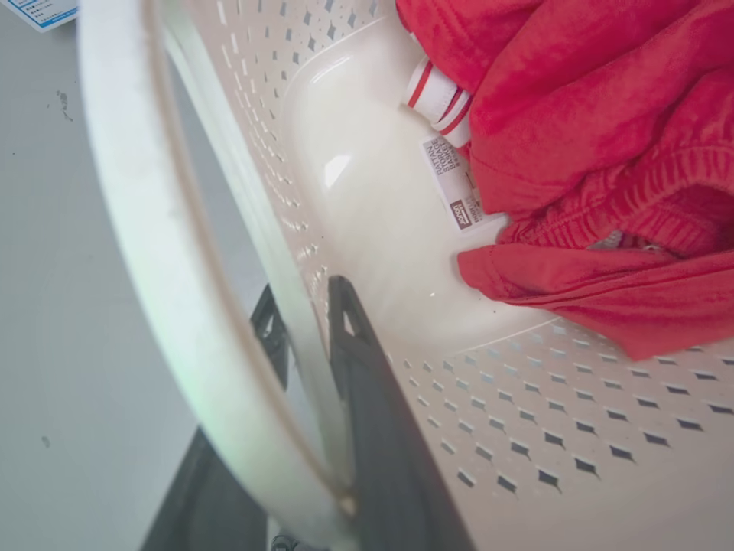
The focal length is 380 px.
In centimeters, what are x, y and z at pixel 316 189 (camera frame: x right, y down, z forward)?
(-3.5, -5.8, 25.1)

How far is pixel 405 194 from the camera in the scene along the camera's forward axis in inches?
10.20

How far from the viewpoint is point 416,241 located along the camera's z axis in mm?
260

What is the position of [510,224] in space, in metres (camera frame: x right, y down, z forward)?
(0.089, -0.032, 0.248)

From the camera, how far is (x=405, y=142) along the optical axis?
256mm

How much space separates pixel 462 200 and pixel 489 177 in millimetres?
38

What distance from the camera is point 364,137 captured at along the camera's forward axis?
25.6cm

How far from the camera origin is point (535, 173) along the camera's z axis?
20.2 cm

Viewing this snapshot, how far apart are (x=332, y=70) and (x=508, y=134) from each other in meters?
0.120

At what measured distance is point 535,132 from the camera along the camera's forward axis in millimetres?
195

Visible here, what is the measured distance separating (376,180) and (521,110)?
0.096m

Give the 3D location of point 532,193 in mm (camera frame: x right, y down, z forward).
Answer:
(87, -44, 210)

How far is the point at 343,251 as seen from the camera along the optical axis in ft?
0.844

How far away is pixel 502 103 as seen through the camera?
20.0 centimetres

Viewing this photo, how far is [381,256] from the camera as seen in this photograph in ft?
0.857
